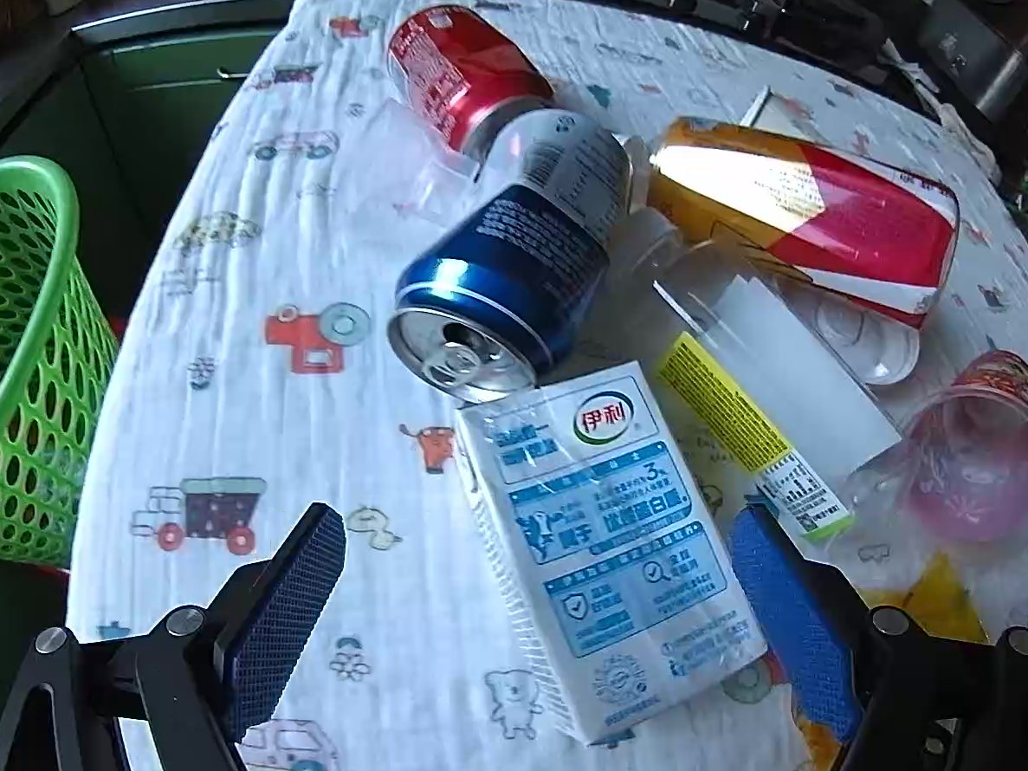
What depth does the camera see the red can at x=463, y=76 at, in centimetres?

Somewhere near 21.9 centimetres.

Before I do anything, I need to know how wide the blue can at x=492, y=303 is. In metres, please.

About 0.047 metres, judging by the image.

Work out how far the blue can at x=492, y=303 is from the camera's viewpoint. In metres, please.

0.155 metres, roughly.

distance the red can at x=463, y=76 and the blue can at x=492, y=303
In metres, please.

0.133 metres

